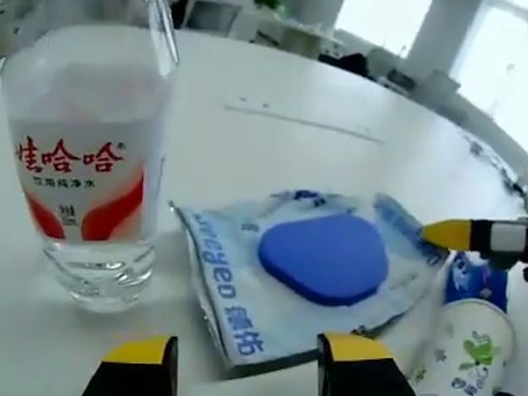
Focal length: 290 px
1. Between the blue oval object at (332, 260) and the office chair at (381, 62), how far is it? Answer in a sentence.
The distance separating the office chair at (381, 62) and the blue oval object at (332, 260) is roughly 293.6 cm.
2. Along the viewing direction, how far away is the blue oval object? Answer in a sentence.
The blue oval object has a depth from the camera of 18.9 cm.
